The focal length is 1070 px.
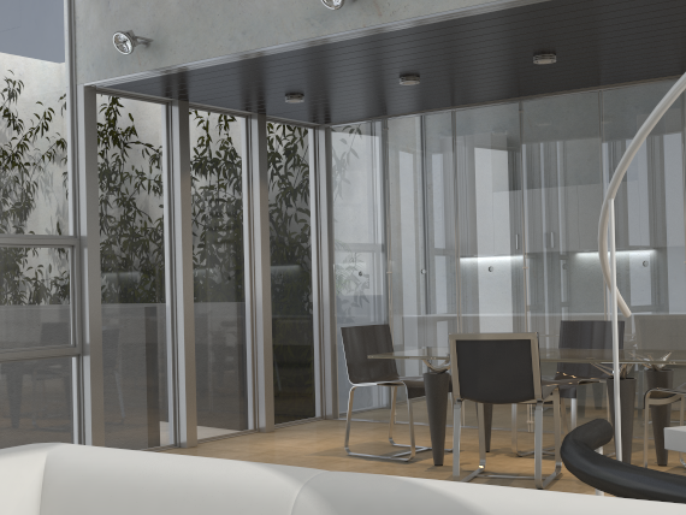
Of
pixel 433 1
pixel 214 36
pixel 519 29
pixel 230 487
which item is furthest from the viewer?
pixel 214 36

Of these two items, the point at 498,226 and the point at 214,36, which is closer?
the point at 214,36

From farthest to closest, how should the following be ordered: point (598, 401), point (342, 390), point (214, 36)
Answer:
1. point (342, 390)
2. point (598, 401)
3. point (214, 36)

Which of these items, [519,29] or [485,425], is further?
[485,425]

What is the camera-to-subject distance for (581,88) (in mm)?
8194

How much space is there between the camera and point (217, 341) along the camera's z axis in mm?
8750

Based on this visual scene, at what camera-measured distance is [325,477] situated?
9.45 ft

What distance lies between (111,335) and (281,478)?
5.17 m

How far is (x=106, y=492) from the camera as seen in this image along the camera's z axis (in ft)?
10.7

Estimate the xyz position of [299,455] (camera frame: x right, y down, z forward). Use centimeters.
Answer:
(-32, 144, 774)

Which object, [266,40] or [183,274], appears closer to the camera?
[266,40]

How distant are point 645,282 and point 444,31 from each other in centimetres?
282

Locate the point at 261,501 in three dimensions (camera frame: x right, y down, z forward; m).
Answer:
(-0.22, 0.66, 2.90)

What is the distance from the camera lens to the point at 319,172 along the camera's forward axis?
9834 mm

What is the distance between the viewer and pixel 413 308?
9.21 meters

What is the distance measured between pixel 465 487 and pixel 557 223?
5981 mm

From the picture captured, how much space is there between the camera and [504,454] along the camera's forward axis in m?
7.49

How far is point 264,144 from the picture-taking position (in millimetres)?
9129

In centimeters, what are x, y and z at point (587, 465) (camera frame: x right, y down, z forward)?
(72, 61, 311)

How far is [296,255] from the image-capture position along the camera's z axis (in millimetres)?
9593

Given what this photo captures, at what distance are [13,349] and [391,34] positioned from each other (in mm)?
3276

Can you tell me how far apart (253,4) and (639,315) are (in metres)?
3.69

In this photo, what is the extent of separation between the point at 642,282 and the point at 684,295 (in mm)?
351
